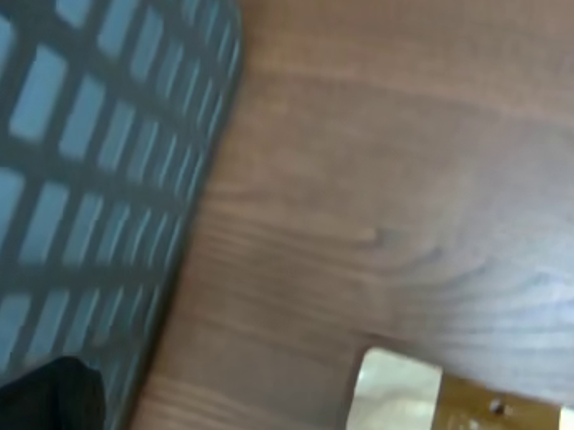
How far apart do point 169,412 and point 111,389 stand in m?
0.07

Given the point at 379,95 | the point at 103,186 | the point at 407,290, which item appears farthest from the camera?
the point at 379,95

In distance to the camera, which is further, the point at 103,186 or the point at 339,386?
the point at 339,386

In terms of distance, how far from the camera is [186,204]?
30.1 cm

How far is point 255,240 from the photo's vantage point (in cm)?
33.6

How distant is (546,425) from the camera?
0.28 m

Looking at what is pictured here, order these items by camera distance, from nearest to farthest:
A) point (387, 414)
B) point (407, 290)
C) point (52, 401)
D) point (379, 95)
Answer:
point (52, 401), point (387, 414), point (407, 290), point (379, 95)

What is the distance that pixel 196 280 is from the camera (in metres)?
0.34

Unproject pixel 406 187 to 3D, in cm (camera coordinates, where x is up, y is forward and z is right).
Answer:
(1.7, 31.9, 7.2)

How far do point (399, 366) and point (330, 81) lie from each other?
7.01 inches

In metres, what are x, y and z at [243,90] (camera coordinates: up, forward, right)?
(0.081, 0.352, -0.027)

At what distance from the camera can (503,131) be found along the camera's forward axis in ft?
1.01

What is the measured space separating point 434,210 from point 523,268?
61 mm

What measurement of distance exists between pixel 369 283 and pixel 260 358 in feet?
0.26

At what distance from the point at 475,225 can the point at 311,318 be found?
0.365 feet

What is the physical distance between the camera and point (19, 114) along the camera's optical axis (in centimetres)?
15.5

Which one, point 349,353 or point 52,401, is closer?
point 52,401

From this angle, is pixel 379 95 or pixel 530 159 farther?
pixel 379 95

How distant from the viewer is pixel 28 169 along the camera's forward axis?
16.5 cm

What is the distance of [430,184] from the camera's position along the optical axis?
0.32 m

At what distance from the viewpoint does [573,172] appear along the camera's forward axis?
0.30 metres

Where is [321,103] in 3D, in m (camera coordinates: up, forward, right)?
(0.071, 0.339, 0.023)

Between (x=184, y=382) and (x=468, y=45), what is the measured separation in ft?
0.89
